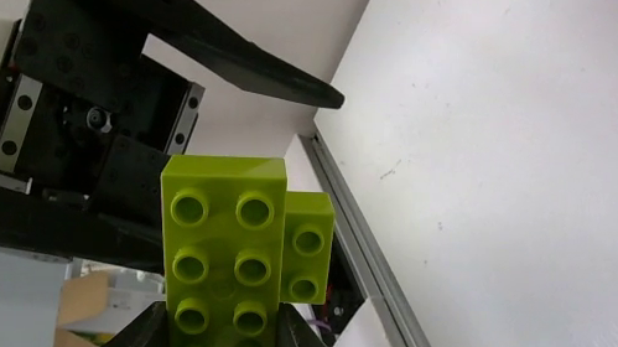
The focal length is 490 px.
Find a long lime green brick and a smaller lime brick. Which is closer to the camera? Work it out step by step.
Long lime green brick: pixel (224, 205), depth ≈ 12.1 cm
Smaller lime brick: pixel (310, 211), depth ≈ 14.4 cm
Compare the depths: 12.1 < 14.4
Closer: long lime green brick
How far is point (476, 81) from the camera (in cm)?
48.1
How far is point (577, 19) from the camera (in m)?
0.386
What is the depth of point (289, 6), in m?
0.726
